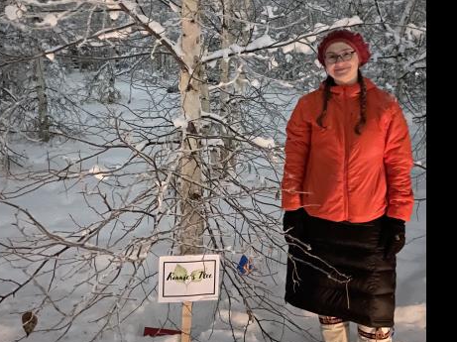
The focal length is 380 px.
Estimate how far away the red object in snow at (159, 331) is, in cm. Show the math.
Endpoints: (143, 331), (180, 334)
Real size ≈ 21.1 cm
Size in the image = √((180 - 143)² + (334 - 331)²) = 37 px
Distance = focal length × real size / size in the image = 380 × 21.1 / 37 = 216.7 cm
